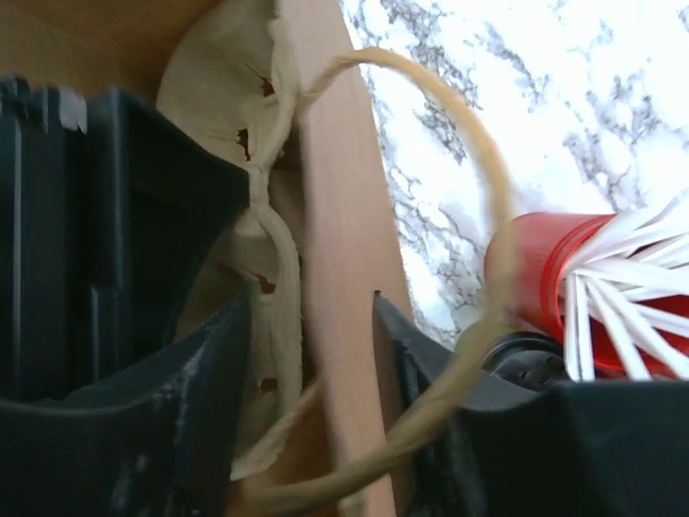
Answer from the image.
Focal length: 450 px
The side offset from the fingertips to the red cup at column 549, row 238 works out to 6.7 inches right.
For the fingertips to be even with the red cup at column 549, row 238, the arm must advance 5.3 inches.
